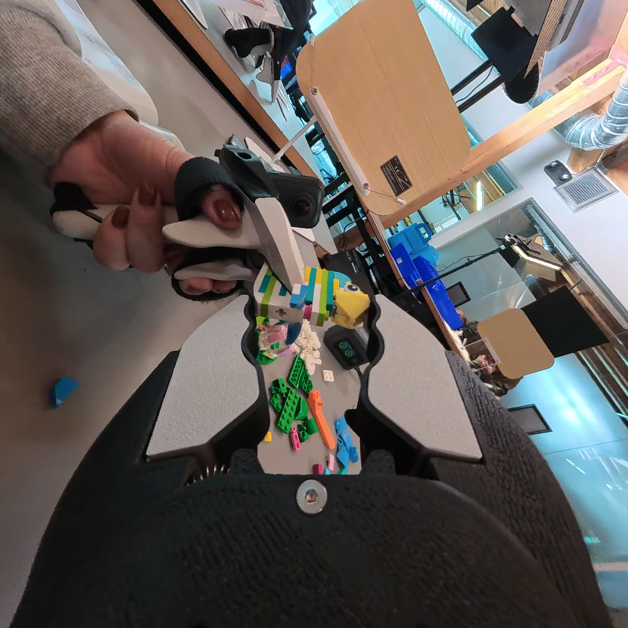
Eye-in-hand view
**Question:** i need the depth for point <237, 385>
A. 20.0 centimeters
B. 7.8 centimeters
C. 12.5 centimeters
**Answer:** B.

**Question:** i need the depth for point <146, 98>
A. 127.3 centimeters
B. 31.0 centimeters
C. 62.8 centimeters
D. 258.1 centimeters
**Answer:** B.

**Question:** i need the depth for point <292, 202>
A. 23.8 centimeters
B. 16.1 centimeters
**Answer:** A.

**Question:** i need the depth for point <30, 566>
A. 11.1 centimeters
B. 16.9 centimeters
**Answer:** A.

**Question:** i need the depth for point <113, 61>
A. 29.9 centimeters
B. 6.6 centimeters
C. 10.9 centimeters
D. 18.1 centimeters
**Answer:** A.

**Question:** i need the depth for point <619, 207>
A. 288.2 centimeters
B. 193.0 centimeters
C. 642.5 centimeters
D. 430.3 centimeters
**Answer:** A.

